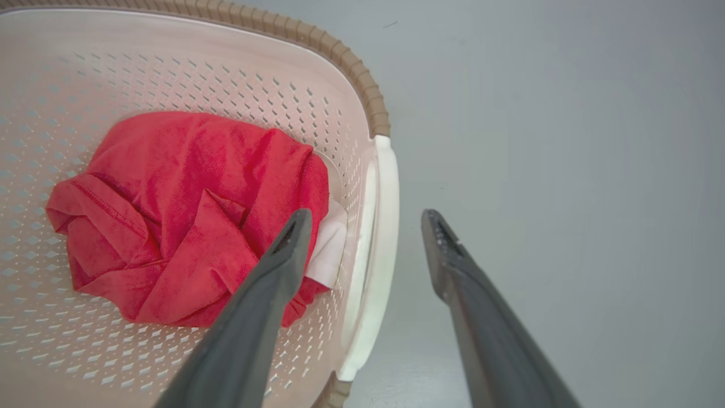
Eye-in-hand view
depth check: the spot at 83,171 vs the spot at 580,29, which is farther
Answer in a sentence.
The spot at 580,29 is farther.
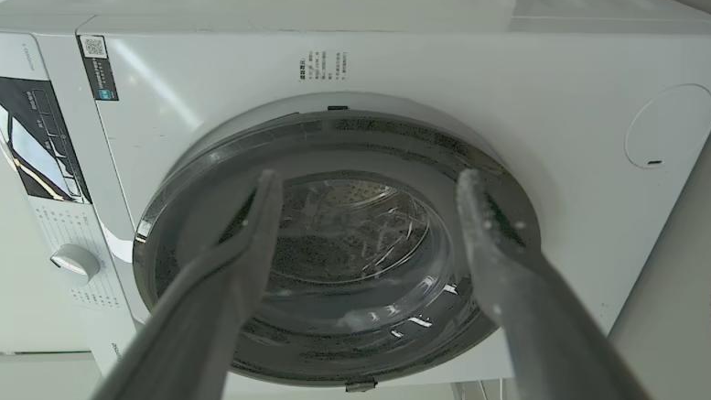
depth check: the spot at 692,352 vs the spot at 537,17, which is farther
Answer in a sentence.
The spot at 692,352 is farther.
